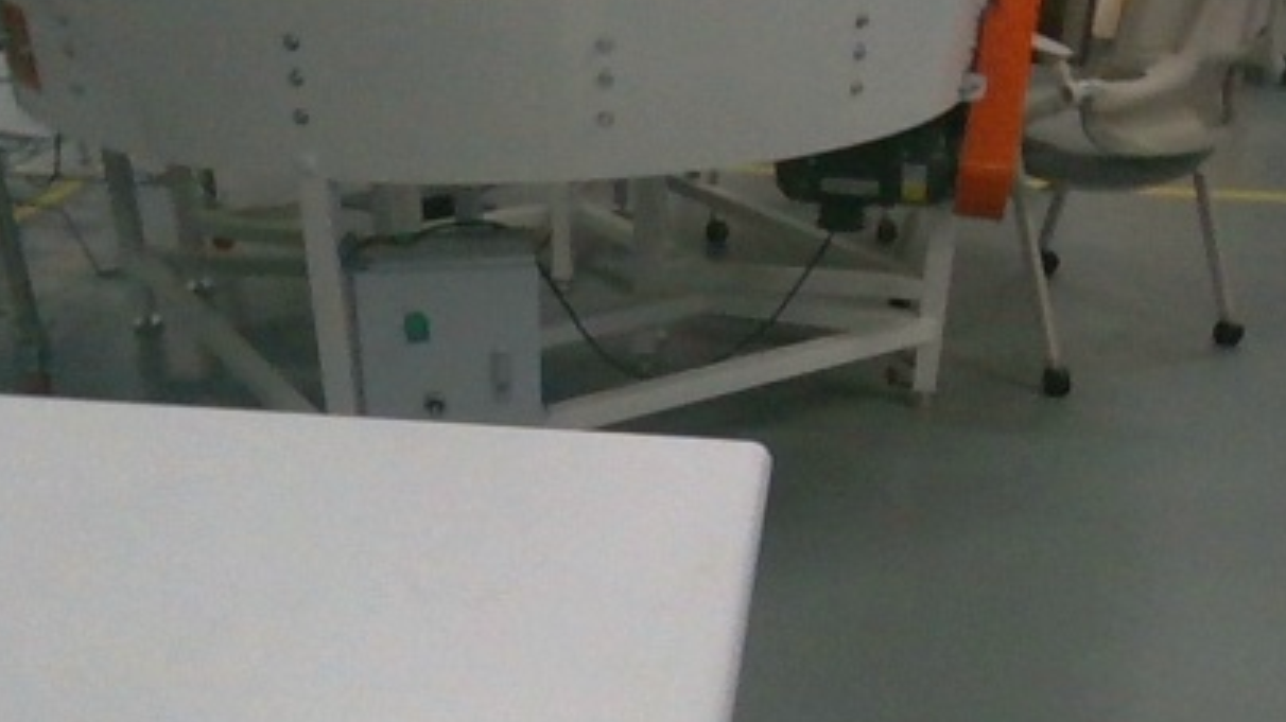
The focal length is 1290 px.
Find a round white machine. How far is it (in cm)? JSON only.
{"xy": [265, 23], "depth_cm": 156.8}
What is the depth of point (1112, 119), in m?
2.339
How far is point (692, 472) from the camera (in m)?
0.678
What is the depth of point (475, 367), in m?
1.836
